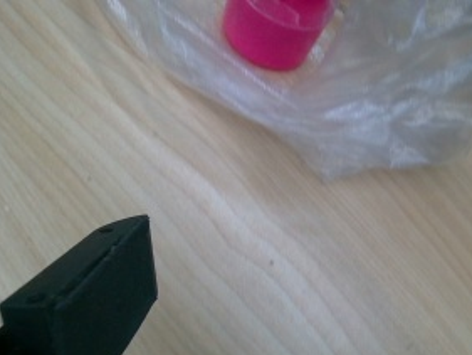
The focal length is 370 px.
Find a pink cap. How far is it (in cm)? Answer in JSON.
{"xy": [272, 29], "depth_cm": 21.4}
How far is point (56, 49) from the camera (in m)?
0.192
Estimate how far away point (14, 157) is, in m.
0.163
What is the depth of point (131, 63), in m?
0.206
